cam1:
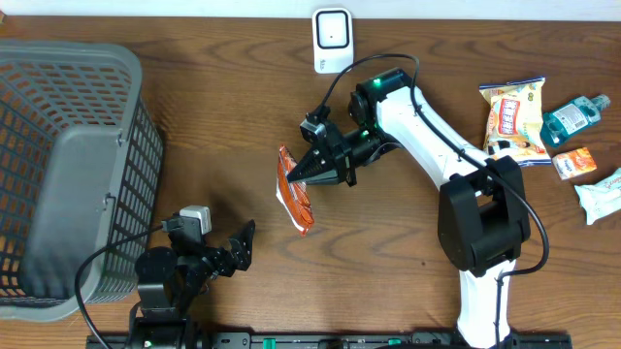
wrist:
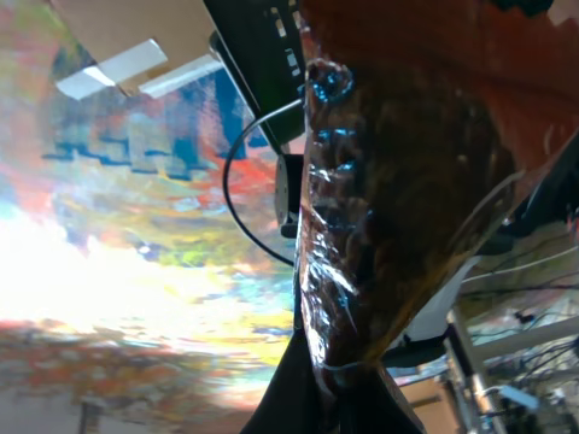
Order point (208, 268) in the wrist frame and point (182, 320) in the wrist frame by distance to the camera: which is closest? point (208, 268) in the wrist frame
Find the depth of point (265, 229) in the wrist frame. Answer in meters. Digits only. 1.30
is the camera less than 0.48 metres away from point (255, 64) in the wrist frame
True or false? True
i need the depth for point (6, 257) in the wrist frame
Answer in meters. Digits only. 1.20
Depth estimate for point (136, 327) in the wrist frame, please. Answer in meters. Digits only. 1.70
